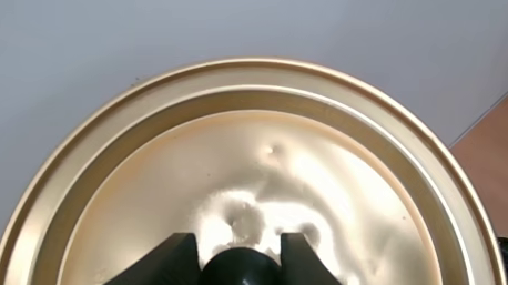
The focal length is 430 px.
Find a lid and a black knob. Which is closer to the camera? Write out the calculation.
Lid: at (236, 152), depth ≈ 15.5 cm
Black knob: at (239, 282), depth ≈ 12.1 cm
Compare the depths: 12.1 < 15.5
Answer: black knob
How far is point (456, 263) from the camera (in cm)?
13.8
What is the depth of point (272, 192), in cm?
15.2
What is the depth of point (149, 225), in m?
0.149
